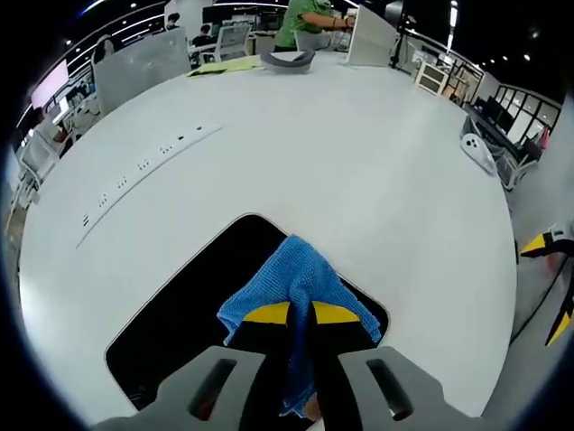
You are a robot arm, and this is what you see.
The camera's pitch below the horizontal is 57°.
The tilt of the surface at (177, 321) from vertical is 89°.
